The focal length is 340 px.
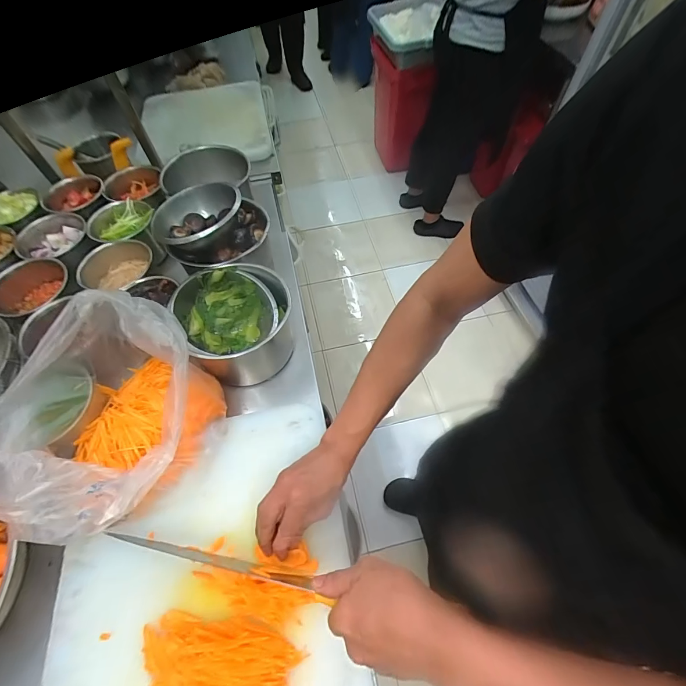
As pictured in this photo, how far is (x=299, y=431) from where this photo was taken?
490 millimetres

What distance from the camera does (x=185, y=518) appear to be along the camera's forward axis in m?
0.441

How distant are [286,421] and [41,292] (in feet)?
1.723

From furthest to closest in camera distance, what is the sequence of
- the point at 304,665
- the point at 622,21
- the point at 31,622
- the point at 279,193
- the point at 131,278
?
the point at 279,193
the point at 622,21
the point at 131,278
the point at 31,622
the point at 304,665

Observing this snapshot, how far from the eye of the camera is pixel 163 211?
54.6 cm

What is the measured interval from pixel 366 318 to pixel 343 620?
131.0cm

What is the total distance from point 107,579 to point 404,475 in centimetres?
95.9

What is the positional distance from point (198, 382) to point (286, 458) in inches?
6.39

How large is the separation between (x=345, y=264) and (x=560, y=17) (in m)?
1.266

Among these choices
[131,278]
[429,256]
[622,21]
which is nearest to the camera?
[131,278]

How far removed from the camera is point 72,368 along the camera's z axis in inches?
19.51

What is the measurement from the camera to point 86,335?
47.3cm

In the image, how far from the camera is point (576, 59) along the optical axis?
1382 millimetres

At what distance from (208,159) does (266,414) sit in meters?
0.543

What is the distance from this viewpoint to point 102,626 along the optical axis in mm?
387

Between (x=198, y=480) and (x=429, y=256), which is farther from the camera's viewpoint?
(x=429, y=256)

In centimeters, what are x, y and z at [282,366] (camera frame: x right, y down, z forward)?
(-9.9, 3.9, 56.3)

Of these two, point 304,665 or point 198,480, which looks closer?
point 304,665

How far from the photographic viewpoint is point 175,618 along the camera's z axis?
1.278ft

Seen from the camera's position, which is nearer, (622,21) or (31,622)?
(31,622)

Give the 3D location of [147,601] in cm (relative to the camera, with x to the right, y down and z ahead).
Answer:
(-22.8, 30.2, 39.8)

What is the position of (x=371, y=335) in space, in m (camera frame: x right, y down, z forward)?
(0.125, -0.035, 1.507)

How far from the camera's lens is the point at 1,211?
0.660m
